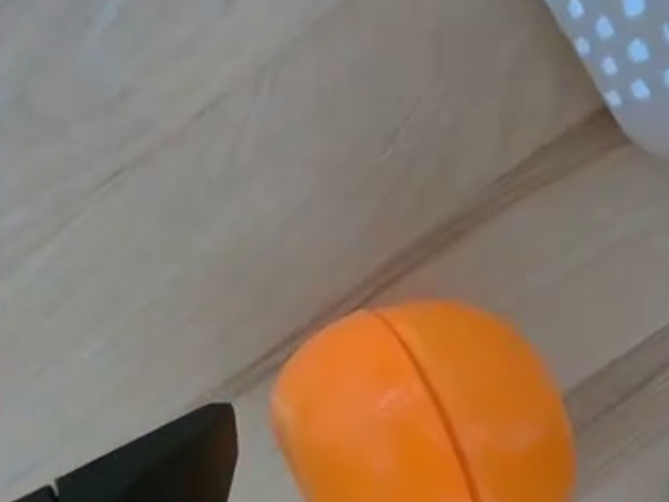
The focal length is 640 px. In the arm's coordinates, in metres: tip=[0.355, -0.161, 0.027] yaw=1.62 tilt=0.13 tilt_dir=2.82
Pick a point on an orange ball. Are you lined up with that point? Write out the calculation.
Orange ball: at (424, 448)
Where the gripper would land: (467, 437)
Error right in the picture ≈ -0.008 m
Error up in the picture ≈ 0.003 m
Picture right, in the arm's axes = (cos(yaw), sin(yaw)) = (cos(1.62), sin(1.62)) = (-0.049, 0.999)
Picture up, in the arm's axes = (-sin(yaw), cos(yaw)) = (-0.999, -0.049)
Move = error right × picture right + error up × picture up = -0.008 × (-0.049, 0.999) + 0.003 × (-0.999, -0.049) = (-0.003, -0.008) m
New position = tip + move = (0.355, -0.161) + (-0.003, -0.008) = (0.352, -0.169) m
Length of the move = √((-0.003)² + (-0.008)²) = 0.009 m
Lined up (within 0.02 m)? 0.009 < 0.02, so yes
